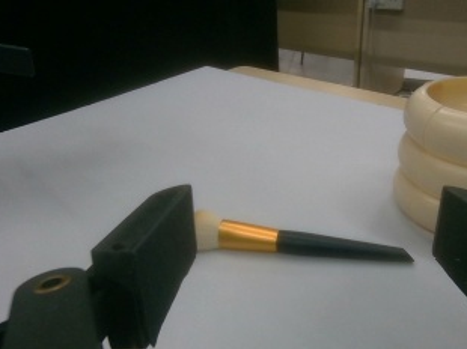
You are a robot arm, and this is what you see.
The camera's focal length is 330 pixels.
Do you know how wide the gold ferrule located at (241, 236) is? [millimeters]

about 18 mm

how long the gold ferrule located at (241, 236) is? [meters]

about 0.045 m

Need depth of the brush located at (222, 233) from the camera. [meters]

about 0.250 m

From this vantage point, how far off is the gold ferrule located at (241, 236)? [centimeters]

about 24.8 cm

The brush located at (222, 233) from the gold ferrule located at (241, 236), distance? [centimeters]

about 1.6 cm

